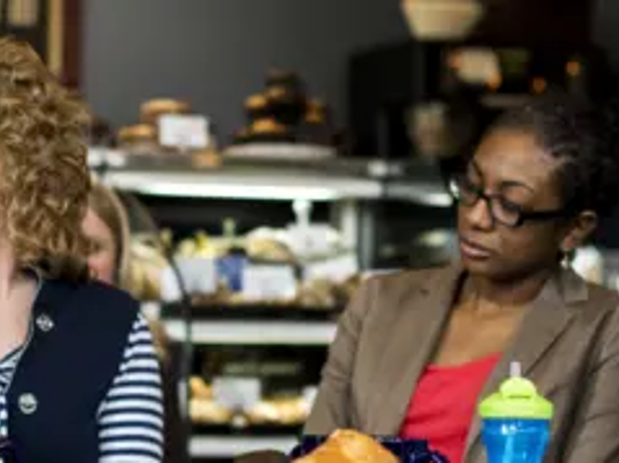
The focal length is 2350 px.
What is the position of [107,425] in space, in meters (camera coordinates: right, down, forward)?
(-0.28, 0.27, 3.22)

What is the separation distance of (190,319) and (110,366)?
356cm

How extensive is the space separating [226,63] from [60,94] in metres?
6.44

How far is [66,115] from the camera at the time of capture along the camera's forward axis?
331 centimetres

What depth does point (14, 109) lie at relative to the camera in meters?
3.19

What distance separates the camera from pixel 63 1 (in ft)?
31.2

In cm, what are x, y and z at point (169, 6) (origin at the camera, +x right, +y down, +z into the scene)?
(-58, -93, 968)

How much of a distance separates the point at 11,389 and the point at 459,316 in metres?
1.05

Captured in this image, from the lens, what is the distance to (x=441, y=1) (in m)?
9.06

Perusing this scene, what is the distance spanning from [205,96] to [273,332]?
2712 mm

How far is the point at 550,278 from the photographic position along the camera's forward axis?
3.92 metres

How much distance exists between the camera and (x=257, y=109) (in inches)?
314

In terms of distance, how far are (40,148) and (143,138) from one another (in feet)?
13.9

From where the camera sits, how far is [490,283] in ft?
12.9

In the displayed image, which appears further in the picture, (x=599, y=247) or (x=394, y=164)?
(x=599, y=247)

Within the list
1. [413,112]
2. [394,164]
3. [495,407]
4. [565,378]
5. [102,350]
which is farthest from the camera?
[413,112]

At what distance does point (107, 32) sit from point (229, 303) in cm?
281

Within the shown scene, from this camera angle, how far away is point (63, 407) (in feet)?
10.3

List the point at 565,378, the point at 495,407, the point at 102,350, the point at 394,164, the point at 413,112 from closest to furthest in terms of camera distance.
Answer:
the point at 495,407 → the point at 102,350 → the point at 565,378 → the point at 394,164 → the point at 413,112

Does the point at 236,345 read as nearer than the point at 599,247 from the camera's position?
Yes

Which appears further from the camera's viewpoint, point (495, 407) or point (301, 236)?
point (301, 236)

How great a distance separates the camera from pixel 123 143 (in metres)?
7.58

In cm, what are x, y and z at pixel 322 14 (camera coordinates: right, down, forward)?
(5, -91, 989)
